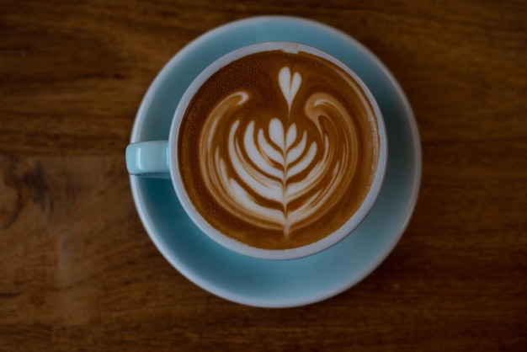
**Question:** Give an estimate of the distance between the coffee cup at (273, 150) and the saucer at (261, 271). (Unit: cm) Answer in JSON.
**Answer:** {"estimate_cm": 6.9}

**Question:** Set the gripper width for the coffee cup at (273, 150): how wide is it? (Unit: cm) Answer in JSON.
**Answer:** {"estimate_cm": 10.5}

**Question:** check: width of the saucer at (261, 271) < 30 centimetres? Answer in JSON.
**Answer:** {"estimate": true}

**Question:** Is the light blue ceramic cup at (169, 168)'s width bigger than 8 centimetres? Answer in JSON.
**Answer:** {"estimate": true}

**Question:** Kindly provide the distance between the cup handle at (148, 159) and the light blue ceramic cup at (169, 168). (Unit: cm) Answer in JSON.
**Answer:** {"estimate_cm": 1.1}

